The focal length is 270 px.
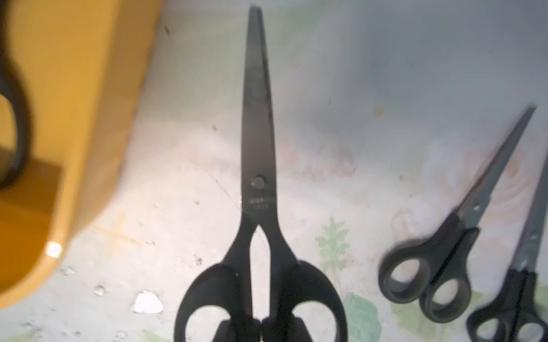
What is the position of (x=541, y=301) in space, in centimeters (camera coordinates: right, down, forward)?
(18.7, 8.6, 20.3)

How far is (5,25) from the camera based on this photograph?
0.133 m

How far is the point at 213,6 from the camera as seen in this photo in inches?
5.73

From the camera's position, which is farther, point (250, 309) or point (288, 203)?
point (288, 203)

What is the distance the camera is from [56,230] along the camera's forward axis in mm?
92

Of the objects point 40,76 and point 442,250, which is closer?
point 40,76

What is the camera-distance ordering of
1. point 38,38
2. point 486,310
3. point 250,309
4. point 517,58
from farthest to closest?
point 486,310 > point 517,58 > point 38,38 > point 250,309

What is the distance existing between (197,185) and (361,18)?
0.429 ft

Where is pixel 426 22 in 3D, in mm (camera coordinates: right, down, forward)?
(86, -78, 160)

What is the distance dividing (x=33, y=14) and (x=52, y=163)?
7.6cm

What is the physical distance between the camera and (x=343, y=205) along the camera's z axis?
175mm

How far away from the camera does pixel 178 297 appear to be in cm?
17.5

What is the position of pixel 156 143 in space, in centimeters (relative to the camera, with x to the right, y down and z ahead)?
(-7.1, -1.5, 15.5)

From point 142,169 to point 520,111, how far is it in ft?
0.764

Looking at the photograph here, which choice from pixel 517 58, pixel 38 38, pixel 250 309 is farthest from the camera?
pixel 517 58

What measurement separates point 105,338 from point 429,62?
0.267m

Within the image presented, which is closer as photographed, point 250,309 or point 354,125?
point 250,309

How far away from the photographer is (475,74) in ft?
0.553

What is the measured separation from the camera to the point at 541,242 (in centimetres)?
19.5

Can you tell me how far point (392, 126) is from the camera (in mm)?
169

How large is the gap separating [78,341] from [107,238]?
77 mm

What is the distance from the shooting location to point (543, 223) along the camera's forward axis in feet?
0.627

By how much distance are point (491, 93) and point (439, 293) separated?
12.6 centimetres
